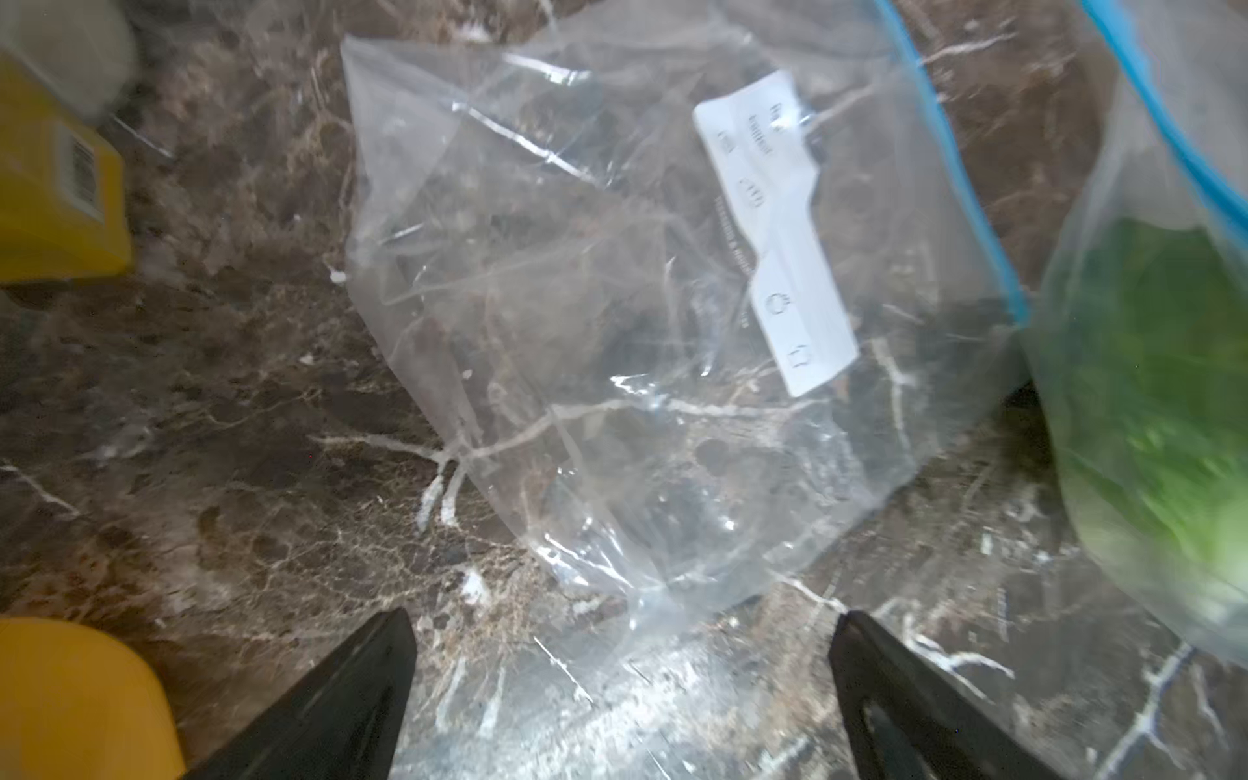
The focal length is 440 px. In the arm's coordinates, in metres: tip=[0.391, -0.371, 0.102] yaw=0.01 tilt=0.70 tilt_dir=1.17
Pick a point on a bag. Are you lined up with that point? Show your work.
Bag: pixel (682, 410)
Where the gripper would land if it went straight down: (549, 558)
Offset right in the picture ≈ 0.060 m
Offset up in the picture ≈ 0.057 m
Picture right, in the arm's axes = (cos(yaw), sin(yaw)) = (cos(0.01), sin(0.01)) = (1.000, 0.010)
Picture up, in the arm's axes = (-sin(yaw), cos(yaw)) = (-0.010, 1.000)
Move = offset right × picture right + offset up × picture up = 0.060 × (1.000, 0.010) + 0.057 × (-0.010, 1.000) = (0.059, 0.058) m
Goal = tip + move = (0.391, -0.371) + (0.059, 0.058) = (0.450, -0.313) m
Length of the move = √(0.059² + 0.058²) = 0.083 m
Lined up (within 0.02 m)? 0.083 ≥ 0.02, so no
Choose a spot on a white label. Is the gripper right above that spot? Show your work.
White label: pixel (734, 117)
Where the gripper would land if it went straight down: (549, 558)
Offset right in the picture ≈ 0.091 m
Offset up in the picture ≈ 0.202 m
Picture right, in the arm's axes = (cos(yaw), sin(yaw)) = (cos(0.01), sin(0.01)) = (1.000, 0.010)
Picture up, in the arm's axes = (-sin(yaw), cos(yaw)) = (-0.010, 1.000)
Move = offset right × picture right + offset up × picture up = 0.091 × (1.000, 0.010) + 0.202 × (-0.010, 1.000) = (0.089, 0.203) m
Goal = tip + move = (0.391, -0.371) + (0.089, 0.203) = (0.480, -0.168) m
Length of the move = √(0.089² + 0.203²) = 0.222 m
Lined up (within 0.02 m)? 0.222 ≥ 0.02, so no
